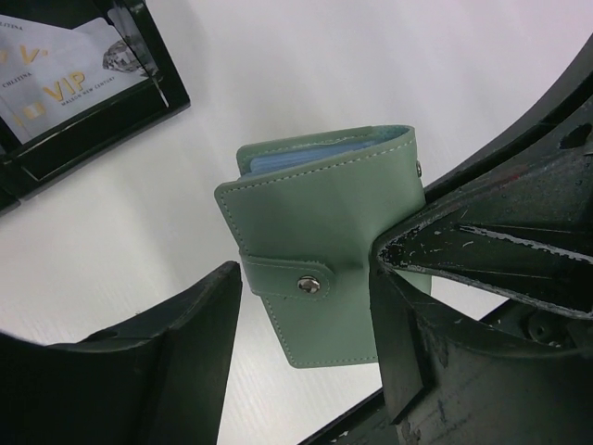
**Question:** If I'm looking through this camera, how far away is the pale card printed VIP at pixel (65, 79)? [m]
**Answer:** I'd estimate 0.241 meters.

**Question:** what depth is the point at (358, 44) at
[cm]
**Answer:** 30.7 centimeters or so.

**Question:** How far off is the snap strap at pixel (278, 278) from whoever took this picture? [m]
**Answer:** 0.155 meters, roughly.

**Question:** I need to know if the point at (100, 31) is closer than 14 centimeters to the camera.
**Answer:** no

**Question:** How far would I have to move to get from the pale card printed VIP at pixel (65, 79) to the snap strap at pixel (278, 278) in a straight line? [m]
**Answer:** Around 0.211 meters.

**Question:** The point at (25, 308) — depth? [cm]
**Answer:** Estimated at 23.4 centimeters.

